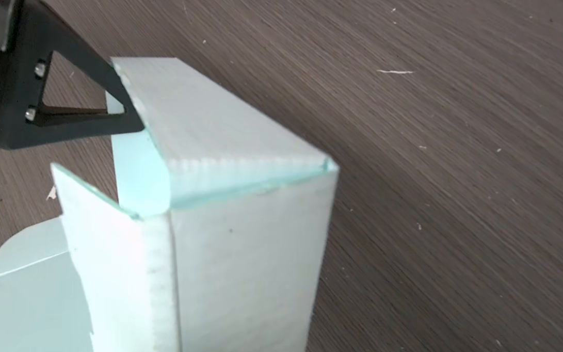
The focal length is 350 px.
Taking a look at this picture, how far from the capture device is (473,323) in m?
0.228

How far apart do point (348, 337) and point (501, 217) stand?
0.379ft

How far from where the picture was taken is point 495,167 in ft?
0.870

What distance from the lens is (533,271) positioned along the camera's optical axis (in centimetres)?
23.9

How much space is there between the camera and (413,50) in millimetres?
303

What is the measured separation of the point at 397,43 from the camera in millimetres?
307

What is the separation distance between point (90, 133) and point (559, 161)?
283 millimetres

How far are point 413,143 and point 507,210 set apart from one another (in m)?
0.064

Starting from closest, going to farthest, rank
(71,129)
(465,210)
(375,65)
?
(71,129)
(465,210)
(375,65)

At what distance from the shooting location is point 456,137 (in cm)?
27.4

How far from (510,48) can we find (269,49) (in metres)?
0.168

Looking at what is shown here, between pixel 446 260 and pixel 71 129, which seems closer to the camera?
pixel 71 129

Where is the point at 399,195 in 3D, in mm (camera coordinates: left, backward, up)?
(-73, -258, -14)

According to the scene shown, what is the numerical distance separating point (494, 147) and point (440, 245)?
2.87 inches

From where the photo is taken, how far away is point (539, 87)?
286mm

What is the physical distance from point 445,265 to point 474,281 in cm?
1.6

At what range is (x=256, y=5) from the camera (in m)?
0.333

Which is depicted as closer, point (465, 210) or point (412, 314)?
point (412, 314)

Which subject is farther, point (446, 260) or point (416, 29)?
point (416, 29)

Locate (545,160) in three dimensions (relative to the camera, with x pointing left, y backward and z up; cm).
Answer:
(-15.5, -26.6, 0.7)

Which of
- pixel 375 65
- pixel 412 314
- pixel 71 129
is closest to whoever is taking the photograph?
pixel 71 129

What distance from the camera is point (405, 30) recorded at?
1.022 feet

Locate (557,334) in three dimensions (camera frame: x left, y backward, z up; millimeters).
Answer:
(-141, -227, -81)
